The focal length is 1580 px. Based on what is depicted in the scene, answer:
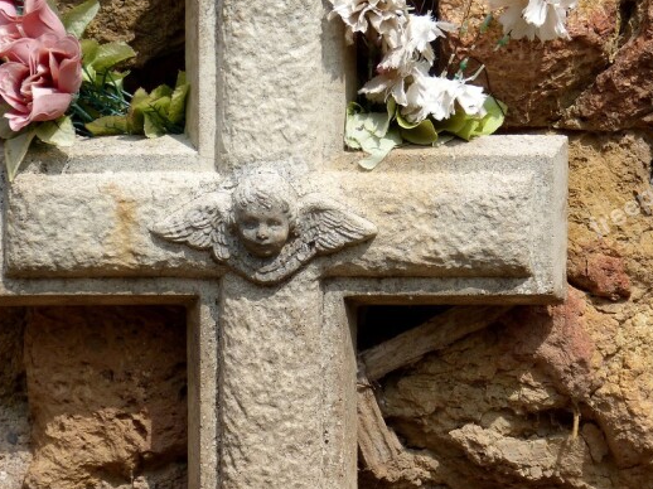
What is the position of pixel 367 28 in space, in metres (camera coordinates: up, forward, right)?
(0.37, 2.69, 0.07)

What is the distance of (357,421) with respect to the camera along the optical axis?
2.89m

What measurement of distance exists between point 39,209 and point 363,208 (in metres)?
0.56

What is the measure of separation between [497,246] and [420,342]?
29 cm

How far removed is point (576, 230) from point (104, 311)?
34.7 inches

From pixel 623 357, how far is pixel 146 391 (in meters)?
0.87

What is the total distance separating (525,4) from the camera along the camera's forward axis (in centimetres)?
271

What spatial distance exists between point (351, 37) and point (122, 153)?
1.47 ft

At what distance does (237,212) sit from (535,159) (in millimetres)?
517

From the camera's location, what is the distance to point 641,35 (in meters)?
2.84

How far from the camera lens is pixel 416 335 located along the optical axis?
288 centimetres

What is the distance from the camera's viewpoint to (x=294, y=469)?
270cm

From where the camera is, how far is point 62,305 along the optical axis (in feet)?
9.37

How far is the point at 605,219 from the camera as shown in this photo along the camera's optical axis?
2894mm

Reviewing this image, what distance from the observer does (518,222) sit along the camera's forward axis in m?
2.69

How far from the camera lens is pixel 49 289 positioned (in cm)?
275

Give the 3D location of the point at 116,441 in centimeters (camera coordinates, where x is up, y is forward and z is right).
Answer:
(-36, 290, -39)

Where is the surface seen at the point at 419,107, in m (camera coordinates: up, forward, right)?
(0.24, 2.72, 0.16)
